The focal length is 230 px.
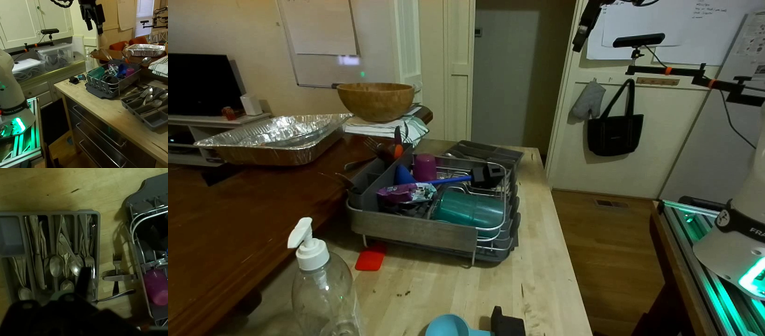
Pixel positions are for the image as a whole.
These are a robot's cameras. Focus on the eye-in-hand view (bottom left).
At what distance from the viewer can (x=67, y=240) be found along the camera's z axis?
2.056 ft

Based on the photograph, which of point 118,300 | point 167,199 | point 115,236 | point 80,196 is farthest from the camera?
point 118,300

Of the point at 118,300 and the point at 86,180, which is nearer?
the point at 86,180

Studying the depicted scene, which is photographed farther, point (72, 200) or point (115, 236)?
point (115, 236)

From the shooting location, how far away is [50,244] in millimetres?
650

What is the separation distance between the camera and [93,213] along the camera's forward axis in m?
0.586

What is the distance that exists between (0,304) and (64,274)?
25.0cm

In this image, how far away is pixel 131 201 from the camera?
1.893 ft

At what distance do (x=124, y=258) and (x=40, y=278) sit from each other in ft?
0.815

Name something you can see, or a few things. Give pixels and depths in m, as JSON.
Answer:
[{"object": "tabletop", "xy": [31, 175], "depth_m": 0.555}, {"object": "grey cutlery tray", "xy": [7, 233], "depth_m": 0.624}, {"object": "purple cup", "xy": [158, 290], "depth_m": 0.613}]

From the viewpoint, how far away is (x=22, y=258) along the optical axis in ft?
2.152

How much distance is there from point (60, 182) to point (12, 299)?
363 mm

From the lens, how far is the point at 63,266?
2.145 ft

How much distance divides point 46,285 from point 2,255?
0.147 m

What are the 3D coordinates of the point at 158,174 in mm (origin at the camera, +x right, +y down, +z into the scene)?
(185, -193, 563)

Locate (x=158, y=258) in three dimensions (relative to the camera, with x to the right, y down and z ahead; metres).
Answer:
(0.215, 0.018, 0.656)

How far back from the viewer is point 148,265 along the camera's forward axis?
25.73 inches

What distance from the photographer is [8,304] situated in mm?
768
